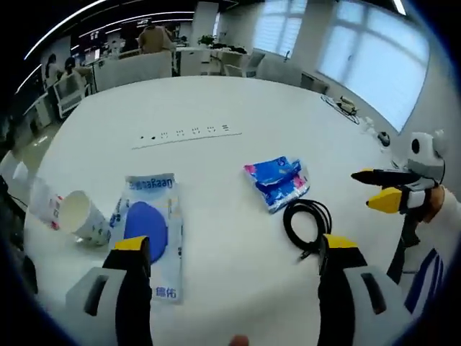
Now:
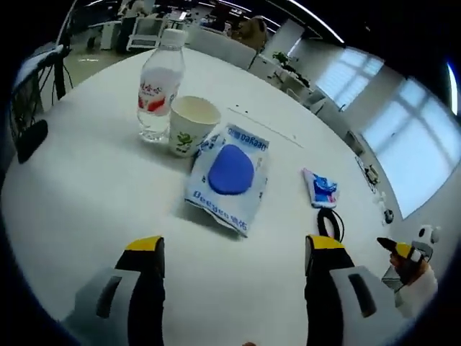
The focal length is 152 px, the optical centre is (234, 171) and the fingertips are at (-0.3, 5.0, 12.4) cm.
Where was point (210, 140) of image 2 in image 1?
[116, 210]
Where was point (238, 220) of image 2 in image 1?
[166, 288]
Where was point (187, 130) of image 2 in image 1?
[79, 235]
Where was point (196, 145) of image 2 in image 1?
[100, 233]
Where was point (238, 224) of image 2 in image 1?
[166, 294]
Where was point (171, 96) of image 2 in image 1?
[54, 213]
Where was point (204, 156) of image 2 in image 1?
[116, 234]
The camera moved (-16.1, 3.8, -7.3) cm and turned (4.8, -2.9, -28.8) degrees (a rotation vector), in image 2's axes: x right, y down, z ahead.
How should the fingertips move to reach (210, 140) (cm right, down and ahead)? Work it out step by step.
In image 1: (116, 210)
Lens distortion: too large to triangulate
Estimated depth ~ 28.0 cm
Right of the camera ~ -4.5 cm
Down from the camera ~ -5.9 cm
Offset = (right, down, depth) - fingertips = (-4.5, -5.9, 28.0) - (-0.3, 5.0, 12.4) = (-4.2, -10.9, 15.6) cm
Between the fingers? no
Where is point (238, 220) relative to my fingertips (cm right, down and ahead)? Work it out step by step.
In image 1: (166, 288)
Lens distortion: too large to triangulate
Estimated depth ~ 21.1 cm
Right of the camera ~ 0.6 cm
Down from the camera ~ 7.0 cm
Offset = (right, down, depth) - fingertips = (0.6, 7.0, 21.1) - (-0.3, 5.0, 12.4) = (0.9, 2.0, 8.7) cm
Between the fingers? no
